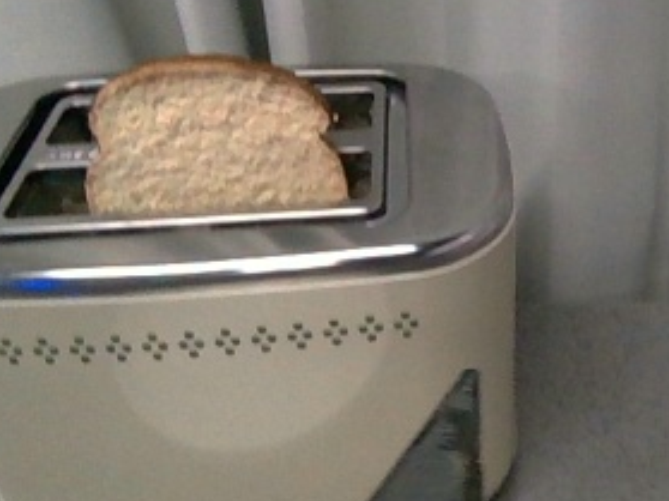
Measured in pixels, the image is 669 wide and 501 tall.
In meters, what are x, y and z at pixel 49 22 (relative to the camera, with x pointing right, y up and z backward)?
(-0.143, 0.117, -0.511)

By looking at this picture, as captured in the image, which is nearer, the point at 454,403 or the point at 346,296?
the point at 454,403

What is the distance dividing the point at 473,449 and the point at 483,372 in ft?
1.048

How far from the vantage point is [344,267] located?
13.85 inches

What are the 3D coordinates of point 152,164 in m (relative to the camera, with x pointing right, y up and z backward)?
(-0.070, 0.035, -0.396)

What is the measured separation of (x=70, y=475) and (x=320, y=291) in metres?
0.145

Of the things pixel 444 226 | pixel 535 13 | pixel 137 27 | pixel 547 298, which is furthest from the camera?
pixel 547 298

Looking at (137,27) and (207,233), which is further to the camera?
(137,27)

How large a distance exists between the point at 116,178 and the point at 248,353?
0.292 feet

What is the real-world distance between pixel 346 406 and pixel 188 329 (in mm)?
72

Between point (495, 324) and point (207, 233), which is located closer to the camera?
point (207, 233)

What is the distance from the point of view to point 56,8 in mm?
508

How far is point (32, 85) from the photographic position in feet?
1.561

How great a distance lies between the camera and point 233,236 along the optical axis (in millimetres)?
365

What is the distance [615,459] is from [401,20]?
0.274m

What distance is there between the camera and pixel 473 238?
14.08 inches

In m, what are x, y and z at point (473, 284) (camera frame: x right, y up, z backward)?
(0.054, -0.013, -0.367)

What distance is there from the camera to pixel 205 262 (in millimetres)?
356

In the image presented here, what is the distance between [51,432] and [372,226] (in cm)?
15.7

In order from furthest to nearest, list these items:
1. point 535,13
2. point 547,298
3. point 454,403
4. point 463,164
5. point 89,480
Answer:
point 547,298 > point 535,13 > point 89,480 > point 463,164 > point 454,403

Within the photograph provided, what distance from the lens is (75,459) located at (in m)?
0.419

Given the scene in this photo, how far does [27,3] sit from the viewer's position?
0.504 metres

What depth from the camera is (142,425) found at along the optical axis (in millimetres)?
403
